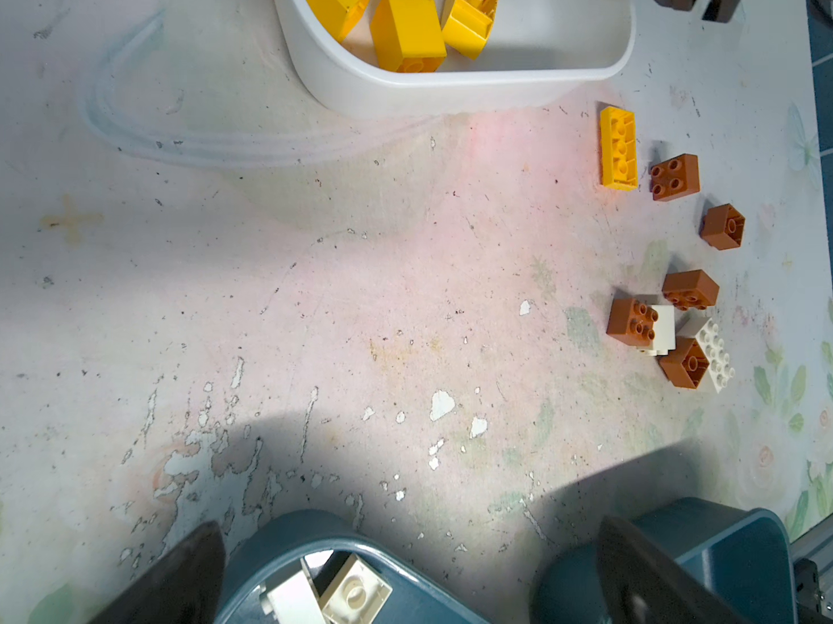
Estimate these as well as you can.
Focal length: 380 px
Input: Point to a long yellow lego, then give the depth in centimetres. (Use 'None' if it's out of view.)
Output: (617, 146), 33.8cm
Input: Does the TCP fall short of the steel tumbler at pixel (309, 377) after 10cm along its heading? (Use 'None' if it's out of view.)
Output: None
